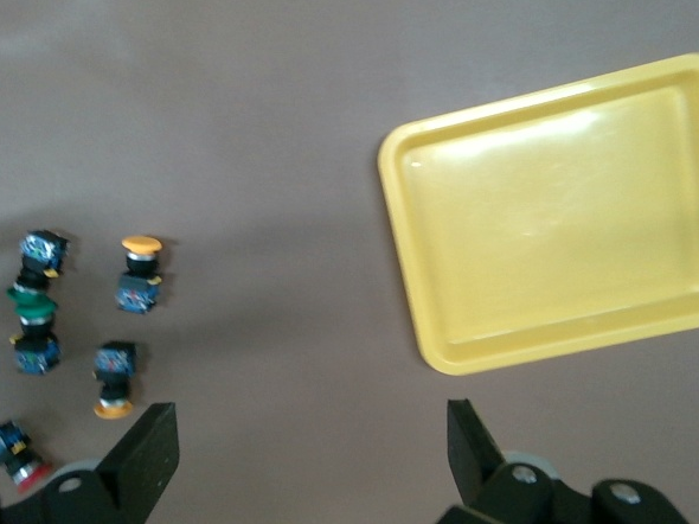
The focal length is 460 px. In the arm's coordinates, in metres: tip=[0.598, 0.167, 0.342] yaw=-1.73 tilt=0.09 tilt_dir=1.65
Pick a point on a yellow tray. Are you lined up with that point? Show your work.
Yellow tray: pixel (555, 212)
Spot straight below the gripper: (356, 254)
Error right in the picture ≈ 0.208 m
Error up in the picture ≈ 0.043 m
Picture right, in the arm's axes = (cos(yaw), sin(yaw)) = (cos(-1.73), sin(-1.73)) = (-0.159, -0.987)
Picture up, in the arm's axes = (-sin(yaw), cos(yaw)) = (0.987, -0.159)
Move = error right × picture right + error up × picture up = 0.208 × (-0.159, -0.987) + 0.043 × (0.987, -0.159) = (0.009, -0.212) m
New position = tip + move = (0.598, 0.167) + (0.009, -0.212) = (0.607, -0.045) m
Distance to move = √(0.009² + (-0.212)²) = 0.212 m
Lined up (within 0.02 m)? 0.212 ≥ 0.02, so no
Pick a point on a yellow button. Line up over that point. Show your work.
Yellow button: pixel (139, 244)
Spot straight below the gripper: (356, 254)
Error right in the picture ≈ -0.226 m
Error up in the picture ≈ 0.015 m
Picture right, in the arm's axes = (cos(yaw), sin(yaw)) = (cos(-1.73), sin(-1.73)) = (-0.159, -0.987)
Picture up, in the arm's axes = (-sin(yaw), cos(yaw)) = (0.987, -0.159)
Move = error right × picture right + error up × picture up = -0.226 × (-0.159, -0.987) + 0.015 × (0.987, -0.159) = (0.051, 0.221) m
New position = tip + move = (0.598, 0.167) + (0.051, 0.221) = (0.649, 0.388) m
Distance to move = √(0.051² + 0.221²) = 0.227 m
Lined up to begin with (within 0.02 m)? 0.227 ≥ 0.02, so no
